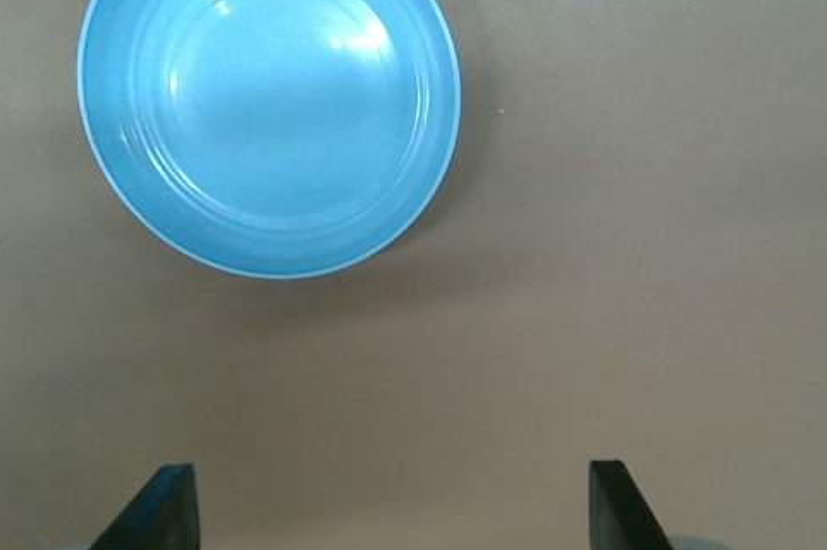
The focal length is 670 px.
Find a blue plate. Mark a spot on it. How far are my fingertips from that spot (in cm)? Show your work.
Where the fingertips would meet: pixel (394, 471), depth ≈ 16.4 cm
Blue plate: pixel (269, 76), depth ≈ 36.0 cm
Forward = object depth − fingertip depth = 36.0 − 16.4 = 19.6 cm
Right of the fingertips ≈ -8.1 cm
Down from the fingertips ≈ -14.3 cm
Total distance = √(forward² + right² + down²) = √(19.6² + (-8.1)² + (-14.3)²) = 25.6 cm
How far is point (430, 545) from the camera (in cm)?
45.2
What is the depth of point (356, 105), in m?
0.365
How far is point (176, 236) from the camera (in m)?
0.365
